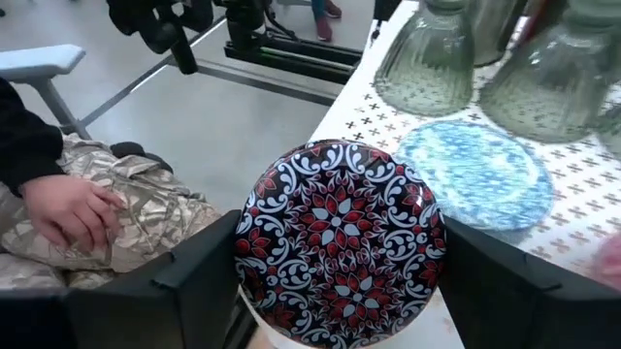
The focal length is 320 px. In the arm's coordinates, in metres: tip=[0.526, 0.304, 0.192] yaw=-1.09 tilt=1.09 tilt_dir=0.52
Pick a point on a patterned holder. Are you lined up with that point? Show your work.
Patterned holder: at (339, 237)
Where the gripper would land if lowered straight down: (339, 226)
Offset right in the picture ≈ 0.000 m
Offset up in the picture ≈ -0.013 m
Picture right, in the arm's axes = (cos(yaw), sin(yaw)) = (cos(-1.09), sin(-1.09)) = (0.462, -0.887)
Picture up, in the arm's axes = (-sin(yaw), cos(yaw)) = (0.887, 0.462)
Move = offset right × picture right + offset up × picture up = 0.000 × (0.462, -0.887) + (-0.013) × (0.887, 0.462) = (-0.012, -0.006) m
Target = tip + move = (0.526, 0.304) + (-0.012, -0.006) = (0.514, 0.298) m
Length of the move = √((-0.012)² + (-0.006)²) = 0.013 m
Lined up (within 0.02 m)? 0.013 < 0.02, so yes
